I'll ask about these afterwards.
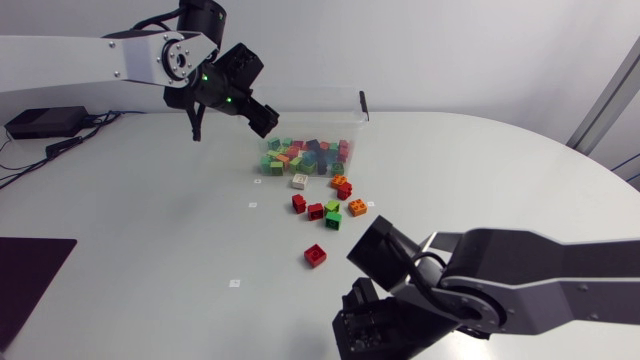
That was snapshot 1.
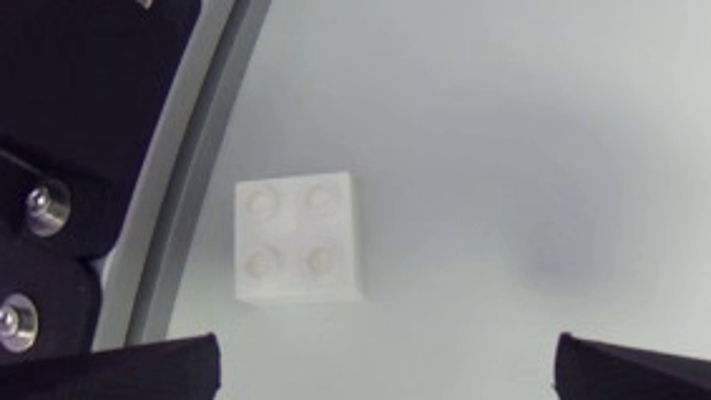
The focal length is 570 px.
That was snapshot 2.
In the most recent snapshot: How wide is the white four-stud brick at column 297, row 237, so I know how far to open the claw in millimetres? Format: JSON {"value_mm": 32}
